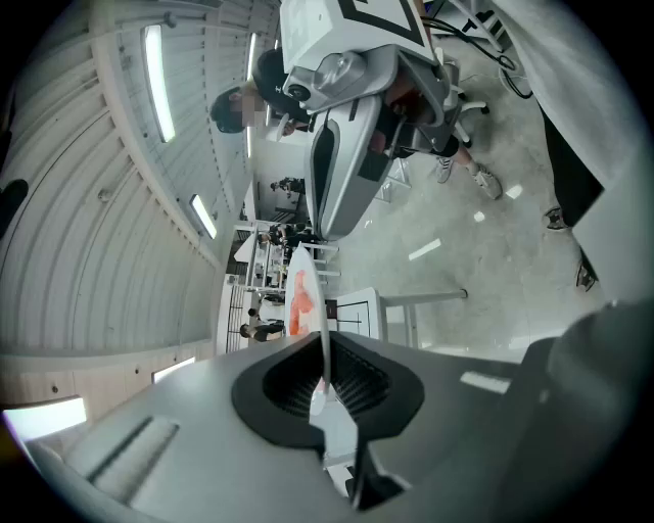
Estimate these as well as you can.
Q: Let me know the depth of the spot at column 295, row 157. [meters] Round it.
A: 4.3 m
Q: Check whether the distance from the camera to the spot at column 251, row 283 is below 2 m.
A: No
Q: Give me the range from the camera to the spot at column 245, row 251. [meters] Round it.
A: 4.3 m
